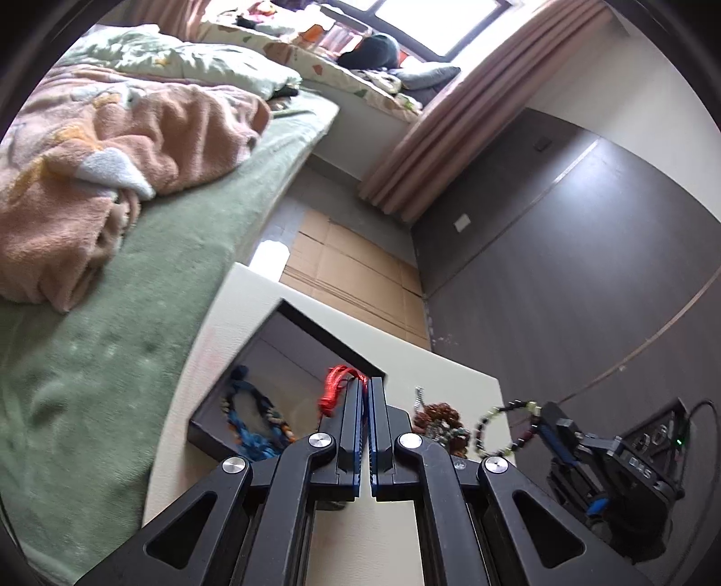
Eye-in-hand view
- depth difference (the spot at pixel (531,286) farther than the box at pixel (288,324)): 61 cm.
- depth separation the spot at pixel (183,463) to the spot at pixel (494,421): 22 cm.
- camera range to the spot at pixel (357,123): 132 cm.
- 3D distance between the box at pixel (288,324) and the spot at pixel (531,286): 89 cm.
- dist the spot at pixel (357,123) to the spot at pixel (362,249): 77 cm.
